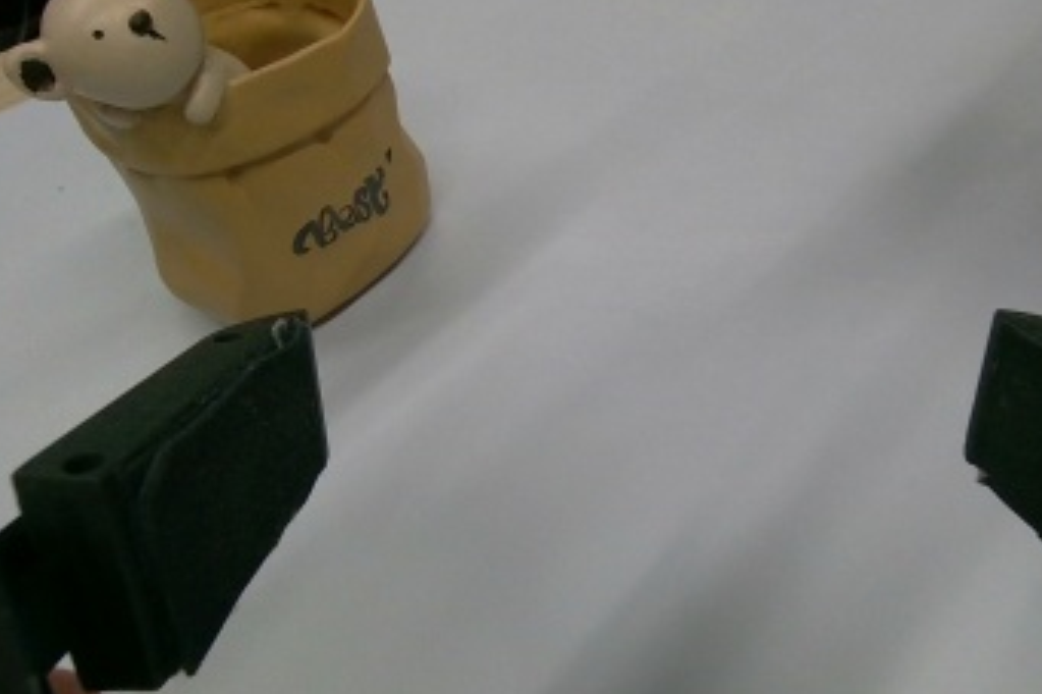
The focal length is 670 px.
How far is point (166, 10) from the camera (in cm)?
12.8
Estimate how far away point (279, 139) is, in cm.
15.8
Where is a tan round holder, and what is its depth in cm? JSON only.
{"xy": [282, 191], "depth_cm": 16.7}
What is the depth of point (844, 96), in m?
0.268
